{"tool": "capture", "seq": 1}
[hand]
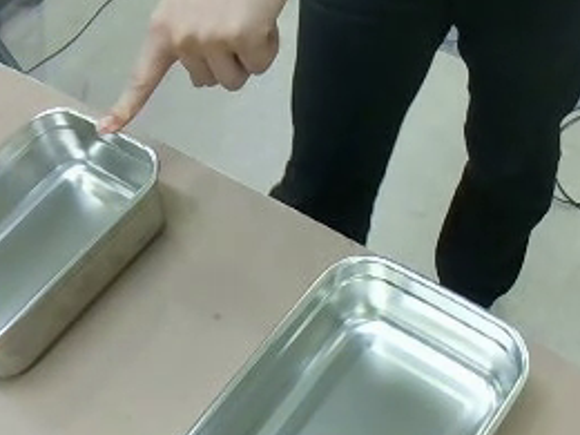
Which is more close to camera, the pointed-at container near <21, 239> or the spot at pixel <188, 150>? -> the pointed-at container near <21, 239>
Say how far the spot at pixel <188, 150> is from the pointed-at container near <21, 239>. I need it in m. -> 1.351 meters
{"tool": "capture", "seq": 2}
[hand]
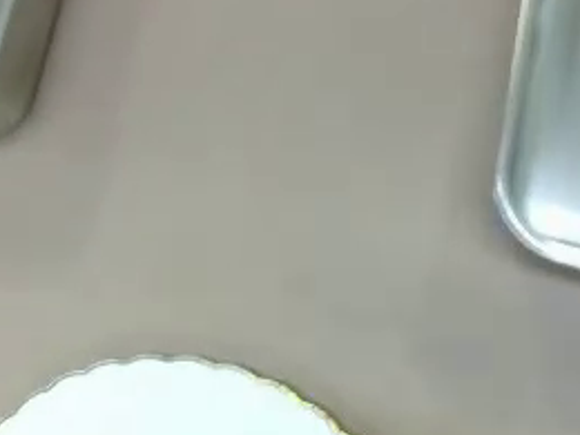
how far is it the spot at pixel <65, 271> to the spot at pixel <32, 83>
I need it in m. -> 0.092 meters
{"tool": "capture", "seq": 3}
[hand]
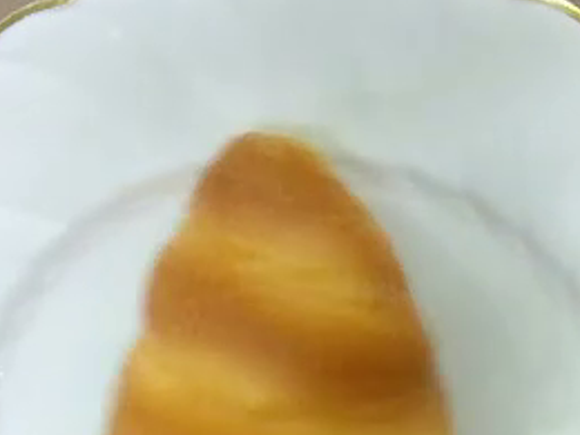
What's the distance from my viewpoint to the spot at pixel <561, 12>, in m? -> 0.129 meters
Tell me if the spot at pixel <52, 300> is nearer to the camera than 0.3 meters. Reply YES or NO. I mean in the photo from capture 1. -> NO
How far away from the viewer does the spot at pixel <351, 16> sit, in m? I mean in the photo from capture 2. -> 0.355 meters
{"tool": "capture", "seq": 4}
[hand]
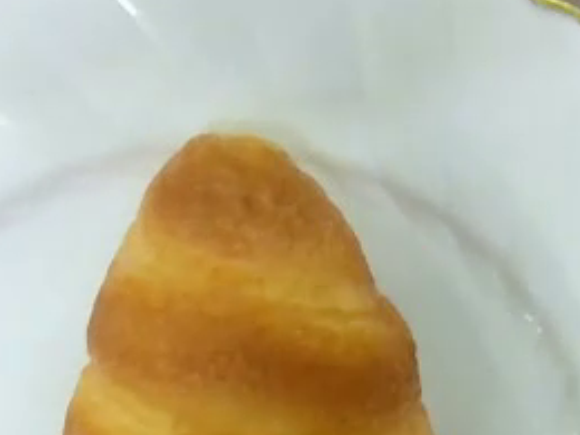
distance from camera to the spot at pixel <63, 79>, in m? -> 0.119 meters
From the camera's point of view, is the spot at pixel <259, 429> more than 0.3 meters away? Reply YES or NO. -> NO
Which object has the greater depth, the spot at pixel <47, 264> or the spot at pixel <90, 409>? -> the spot at pixel <47, 264>
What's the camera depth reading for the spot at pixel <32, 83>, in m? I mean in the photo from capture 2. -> 0.368 meters
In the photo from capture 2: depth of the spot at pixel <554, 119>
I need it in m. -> 0.331 meters
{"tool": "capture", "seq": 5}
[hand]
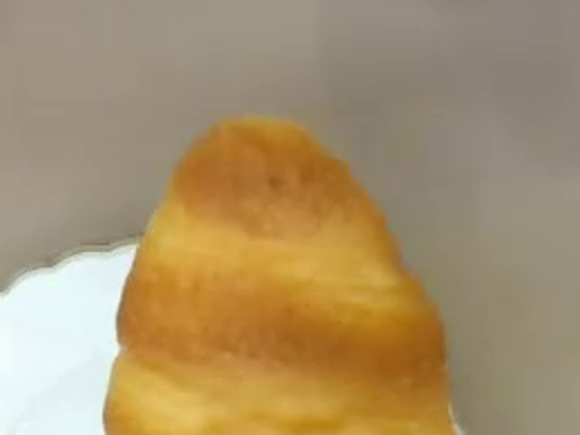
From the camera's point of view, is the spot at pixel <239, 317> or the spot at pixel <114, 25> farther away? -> the spot at pixel <114, 25>
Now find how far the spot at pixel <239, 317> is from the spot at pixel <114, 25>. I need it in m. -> 0.187 meters
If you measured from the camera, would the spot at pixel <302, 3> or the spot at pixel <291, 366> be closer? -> the spot at pixel <291, 366>
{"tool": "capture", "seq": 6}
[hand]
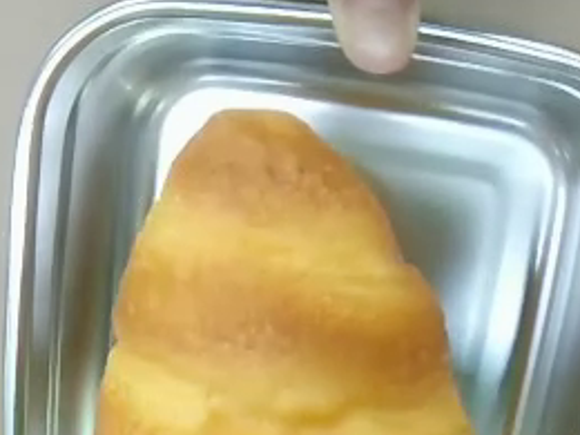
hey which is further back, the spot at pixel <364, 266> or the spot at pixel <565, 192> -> the spot at pixel <565, 192>
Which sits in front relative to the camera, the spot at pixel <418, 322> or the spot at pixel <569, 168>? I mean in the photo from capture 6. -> the spot at pixel <418, 322>
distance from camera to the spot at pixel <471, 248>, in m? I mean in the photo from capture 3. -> 0.144 meters
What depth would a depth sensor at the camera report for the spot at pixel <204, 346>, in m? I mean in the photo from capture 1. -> 0.493 meters
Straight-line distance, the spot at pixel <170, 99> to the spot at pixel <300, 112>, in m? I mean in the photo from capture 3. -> 0.023 meters
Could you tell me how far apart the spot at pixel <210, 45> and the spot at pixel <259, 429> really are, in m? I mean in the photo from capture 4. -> 0.056 meters
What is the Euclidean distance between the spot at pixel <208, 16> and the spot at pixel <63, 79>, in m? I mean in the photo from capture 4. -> 0.024 meters
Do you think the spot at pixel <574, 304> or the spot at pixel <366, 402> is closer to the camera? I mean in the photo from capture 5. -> the spot at pixel <366, 402>
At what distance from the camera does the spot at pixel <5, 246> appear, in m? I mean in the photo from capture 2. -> 0.365 meters
